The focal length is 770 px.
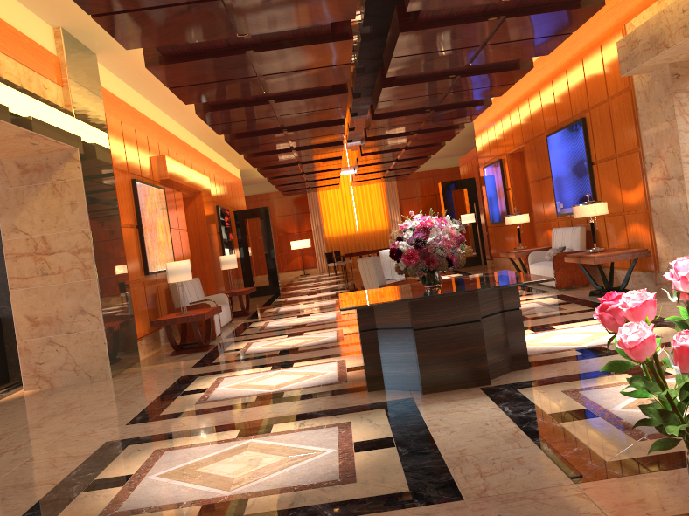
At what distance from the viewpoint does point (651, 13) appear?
9073 millimetres

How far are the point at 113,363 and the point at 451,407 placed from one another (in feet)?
17.4

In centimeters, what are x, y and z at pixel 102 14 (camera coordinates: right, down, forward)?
(-193, -195, 617)

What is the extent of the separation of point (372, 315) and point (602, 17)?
6610 millimetres

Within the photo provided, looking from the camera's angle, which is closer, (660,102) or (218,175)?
(660,102)

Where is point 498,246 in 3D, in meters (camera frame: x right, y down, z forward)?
(3.84, -0.28, 19.27)

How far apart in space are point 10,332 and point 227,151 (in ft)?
40.3

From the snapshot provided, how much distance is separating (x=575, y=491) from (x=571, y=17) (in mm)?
6259

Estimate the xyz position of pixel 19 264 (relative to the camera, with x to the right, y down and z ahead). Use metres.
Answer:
(-3.81, 0.08, 9.10)

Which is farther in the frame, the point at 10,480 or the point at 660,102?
the point at 660,102

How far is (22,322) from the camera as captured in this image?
9117mm

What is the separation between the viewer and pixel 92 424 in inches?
256

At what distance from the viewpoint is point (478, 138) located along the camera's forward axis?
1981 cm

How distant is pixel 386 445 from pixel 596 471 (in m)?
1.34

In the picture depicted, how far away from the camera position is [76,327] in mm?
9133

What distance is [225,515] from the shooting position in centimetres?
375

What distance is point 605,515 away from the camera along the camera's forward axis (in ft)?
10.2

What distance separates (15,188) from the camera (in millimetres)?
9087

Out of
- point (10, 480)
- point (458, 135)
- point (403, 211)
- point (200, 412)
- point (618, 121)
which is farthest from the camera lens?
point (403, 211)

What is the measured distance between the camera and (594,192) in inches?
462

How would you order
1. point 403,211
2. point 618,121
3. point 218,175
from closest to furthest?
point 618,121
point 218,175
point 403,211

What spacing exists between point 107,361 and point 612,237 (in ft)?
23.6

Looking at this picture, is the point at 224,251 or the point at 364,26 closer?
the point at 364,26
